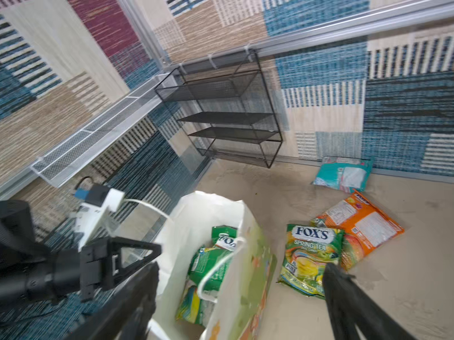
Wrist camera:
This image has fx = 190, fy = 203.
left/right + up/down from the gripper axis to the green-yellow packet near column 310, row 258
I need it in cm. 16.1cm to the right / 28.7cm down
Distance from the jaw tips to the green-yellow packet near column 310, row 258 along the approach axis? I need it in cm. 24.9cm
